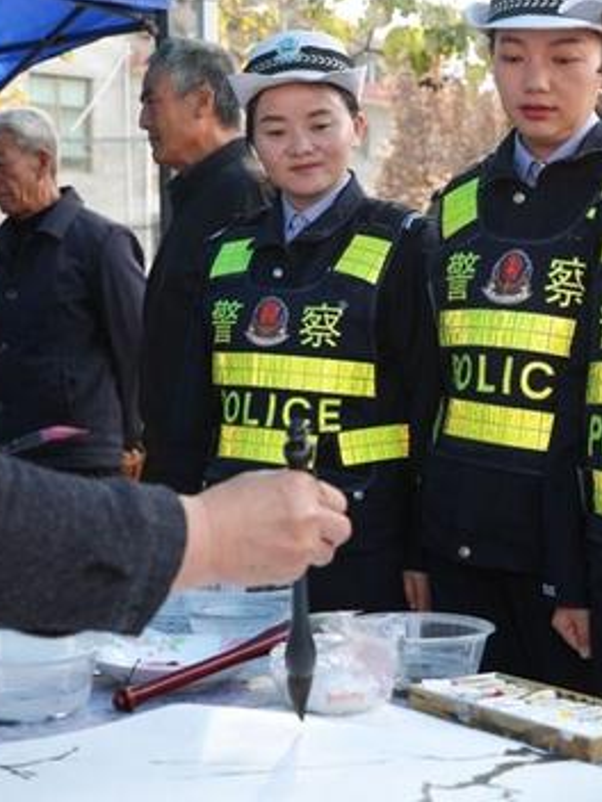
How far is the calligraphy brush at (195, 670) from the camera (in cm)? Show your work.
Edge pixels: (113, 704), (289, 631)
Actual size parallel to the image plane ~ 22.6 cm
Size in the image = sqrt((289 - 113)**2 + (704 - 631)**2) = 191 px
Focal length ~ 1460 px
Depth = focal length * actual size / size in the image = 1460 * 22.6 / 191 = 172.8 cm
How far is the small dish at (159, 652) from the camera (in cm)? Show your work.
Edge pixels: (98, 673), (241, 640)
Actual size parallel to the image plane ~ 18.3 cm
Size in the image = sqrt((241 - 98)**2 + (673 - 640)**2) = 147 px
Depth = focal length * actual size / size in the image = 1460 * 18.3 / 147 = 181.8 cm
